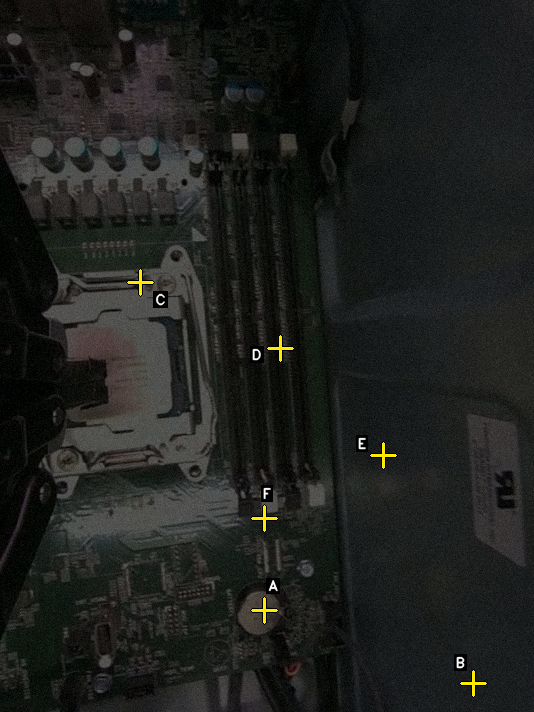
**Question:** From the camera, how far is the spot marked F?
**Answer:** 0.202 m

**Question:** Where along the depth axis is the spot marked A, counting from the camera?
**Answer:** 0.196 m

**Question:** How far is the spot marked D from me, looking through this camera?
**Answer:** 0.199 m

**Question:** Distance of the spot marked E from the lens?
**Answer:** 0.155 m

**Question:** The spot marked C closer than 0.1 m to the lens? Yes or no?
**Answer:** no

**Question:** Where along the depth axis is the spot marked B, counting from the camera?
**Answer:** 0.111 m

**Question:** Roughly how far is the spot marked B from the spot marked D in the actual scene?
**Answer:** 0.131 m

